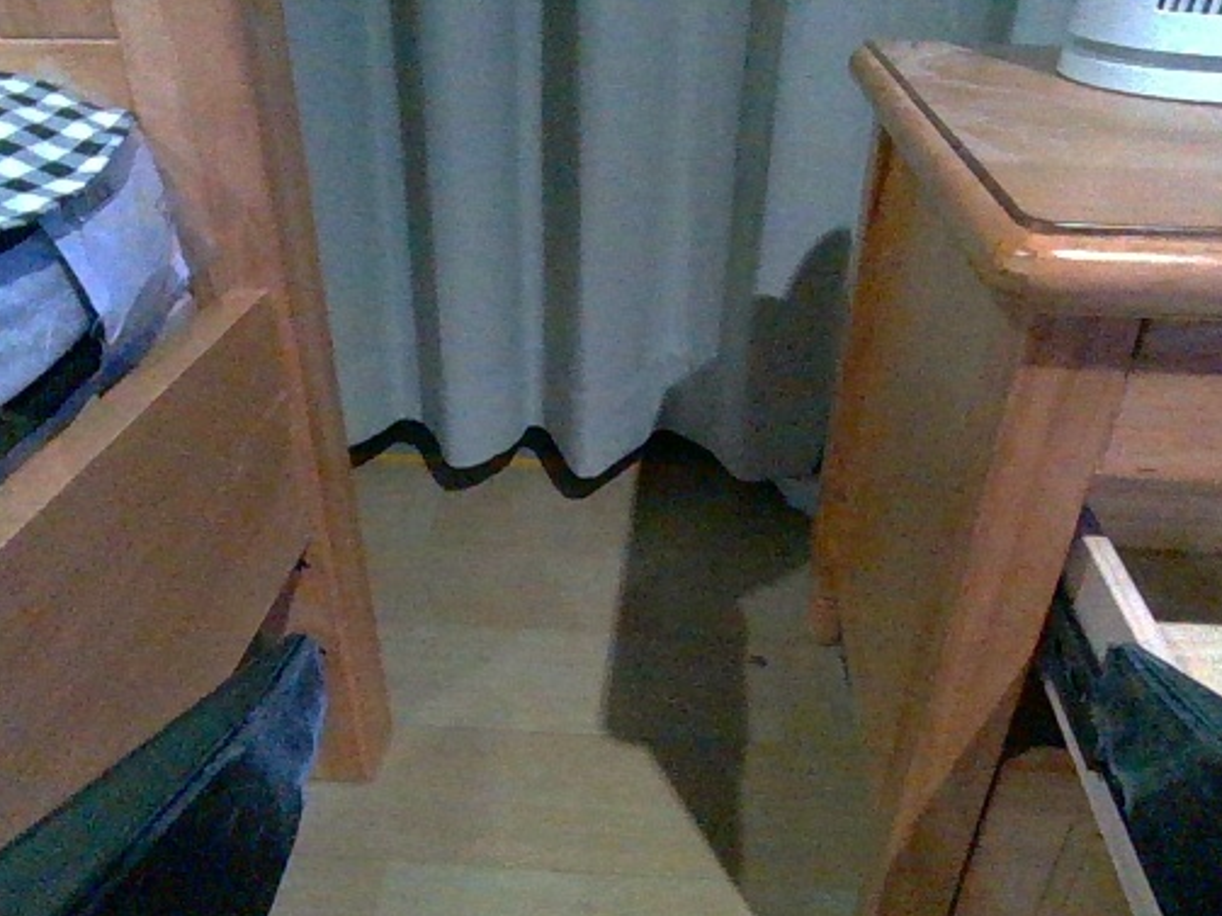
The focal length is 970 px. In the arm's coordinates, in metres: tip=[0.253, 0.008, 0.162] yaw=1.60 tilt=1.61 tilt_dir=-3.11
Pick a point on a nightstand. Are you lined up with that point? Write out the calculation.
Nightstand: pixel (985, 363)
Spot straight below the gripper: below the picture
Gap right in the picture ≈ 0.132 m
Gap up in the picture ≈ 0.264 m
Picture right, in the arm's axes = (cos(yaw), sin(yaw)) = (cos(1.60), sin(1.60)) = (-0.029, 1.000)
Picture up, in the arm's axes = (-sin(yaw), cos(yaw)) = (-1.000, -0.029)
Move = gap right * picture right + gap up * picture up = 0.132 * (-0.029, 1.000) + 0.264 * (-1.000, -0.029) = (-0.268, 0.124) m
New position = tip + move = (0.253, 0.008) + (-0.268, 0.124) = (-0.015, 0.132) m
Length of the move = sqrt((-0.268)^2 + 0.124^2) = 0.295 m
Lined up (within 0.02 m)? 0.295 >= 0.02, so no
